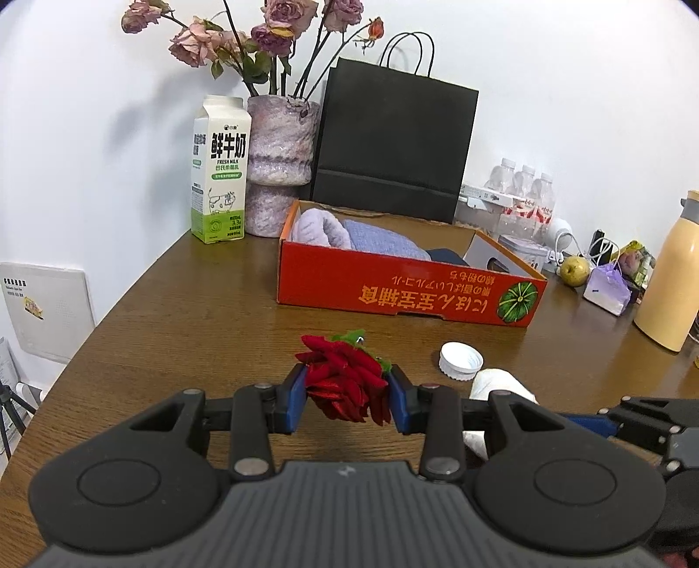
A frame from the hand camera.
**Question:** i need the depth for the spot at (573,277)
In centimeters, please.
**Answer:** 58.5

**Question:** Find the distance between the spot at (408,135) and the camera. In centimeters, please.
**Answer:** 49.4

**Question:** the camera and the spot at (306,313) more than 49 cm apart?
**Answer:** nope

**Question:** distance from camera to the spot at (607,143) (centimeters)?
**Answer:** 62.2

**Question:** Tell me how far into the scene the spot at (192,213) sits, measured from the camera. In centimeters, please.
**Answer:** 48.7

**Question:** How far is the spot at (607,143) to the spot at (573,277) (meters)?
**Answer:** 0.450

